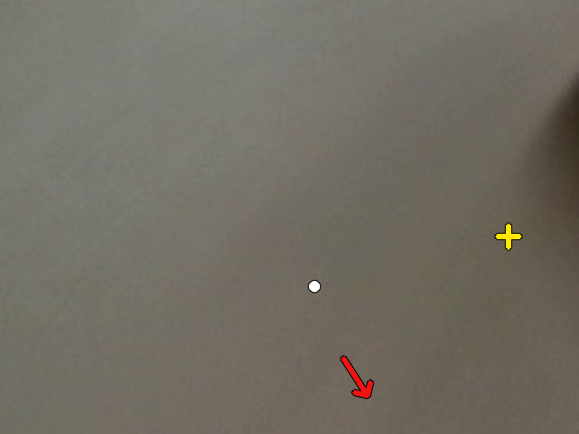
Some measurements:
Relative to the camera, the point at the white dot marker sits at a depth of 0.42 m.
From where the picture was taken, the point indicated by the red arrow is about 0.42 m away.
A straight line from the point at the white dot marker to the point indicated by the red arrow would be 0.06 m long.
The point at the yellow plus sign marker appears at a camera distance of 0.46 m.
